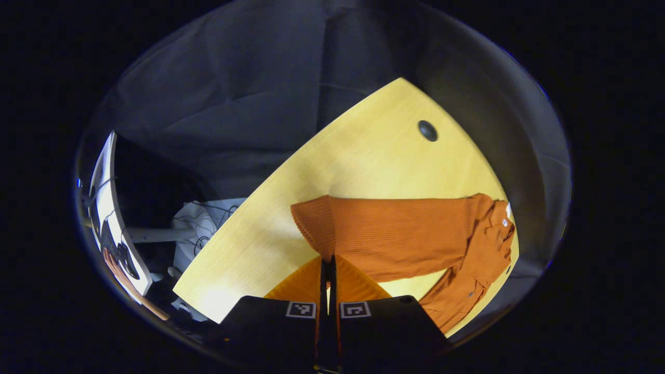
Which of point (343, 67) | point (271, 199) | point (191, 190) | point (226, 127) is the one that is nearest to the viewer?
point (271, 199)

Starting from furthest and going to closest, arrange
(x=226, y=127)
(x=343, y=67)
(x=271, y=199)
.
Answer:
(x=226, y=127) → (x=343, y=67) → (x=271, y=199)

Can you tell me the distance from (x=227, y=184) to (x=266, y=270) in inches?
36.11

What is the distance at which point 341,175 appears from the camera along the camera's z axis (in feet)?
0.760

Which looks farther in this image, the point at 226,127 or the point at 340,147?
the point at 226,127

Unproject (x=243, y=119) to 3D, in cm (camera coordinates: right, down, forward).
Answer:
(-30.2, -28.3, 46.9)

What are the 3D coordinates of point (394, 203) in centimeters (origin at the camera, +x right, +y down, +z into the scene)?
(9.4, 2.1, 23.2)

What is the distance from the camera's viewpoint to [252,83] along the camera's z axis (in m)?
0.332

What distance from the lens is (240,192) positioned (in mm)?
958

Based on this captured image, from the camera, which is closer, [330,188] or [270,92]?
[330,188]

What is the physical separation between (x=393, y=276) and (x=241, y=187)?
996mm

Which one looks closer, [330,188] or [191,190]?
[330,188]

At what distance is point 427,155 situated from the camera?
26.8cm

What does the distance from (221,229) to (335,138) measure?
0.224 meters

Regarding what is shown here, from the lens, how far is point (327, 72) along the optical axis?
0.366 meters

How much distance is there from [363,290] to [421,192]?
0.223m

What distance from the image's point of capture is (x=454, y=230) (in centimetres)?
24.1

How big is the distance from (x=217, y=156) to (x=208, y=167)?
0.132 meters

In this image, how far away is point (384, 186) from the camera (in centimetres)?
24.1

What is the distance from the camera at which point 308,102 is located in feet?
1.577

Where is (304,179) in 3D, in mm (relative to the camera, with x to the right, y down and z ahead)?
(-36, -17, 221)

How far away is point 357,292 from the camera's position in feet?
0.271

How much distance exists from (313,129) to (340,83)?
27.1 centimetres
